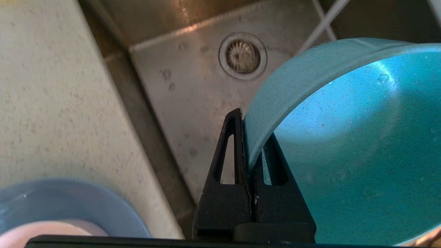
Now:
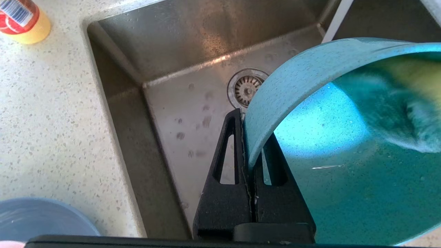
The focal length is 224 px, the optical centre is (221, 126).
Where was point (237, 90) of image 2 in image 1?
[228, 54]
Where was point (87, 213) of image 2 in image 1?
[108, 188]
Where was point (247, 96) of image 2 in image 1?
[238, 60]
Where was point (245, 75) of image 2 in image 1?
[236, 39]
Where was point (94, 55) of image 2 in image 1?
[86, 17]
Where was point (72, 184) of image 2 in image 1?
[88, 161]
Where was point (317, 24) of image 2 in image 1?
out of view
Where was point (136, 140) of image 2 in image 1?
[138, 111]
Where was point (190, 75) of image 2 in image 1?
[180, 38]
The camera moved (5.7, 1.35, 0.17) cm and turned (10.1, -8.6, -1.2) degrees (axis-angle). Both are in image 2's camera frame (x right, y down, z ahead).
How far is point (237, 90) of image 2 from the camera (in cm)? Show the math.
Same point in image 1: (228, 54)
Lens distortion: small
Corrected for the turn = (228, 54) rotated by (-10.1, 8.6, 1.2) degrees = (262, 95)
Shift in x = 262 − 237 = 25 px
Pixels from centre = 262 − 221 = 41 px
Depth = (focal length × move right − pixels from centre × move ahead) ÷ shift = (224 × 5.7 − 41 × 0.17) ÷ 25 = (1276.8 − 6.97) ÷ 25 = 1269.83 ÷ 25 = 50.8 cm
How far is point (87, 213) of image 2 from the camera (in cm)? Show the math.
Same point in image 1: (108, 188)
Lens distortion: small
Corrected for the turn = (108, 188) rotated by (-10.1, 8.6, 1.2) degrees = (140, 226)
Shift in x = 140 − 87 = 53 px
Pixels from centre = 140 − 221 = -81 px
Depth = (focal length × move right − pixels from centre × move ahead) ÷ shift = (224 × 5.7 − (-81) × 0.17) ÷ 53 = (1276.8 − (-13.77)) ÷ 53 = 1290.57 ÷ 53 = 24.4 cm
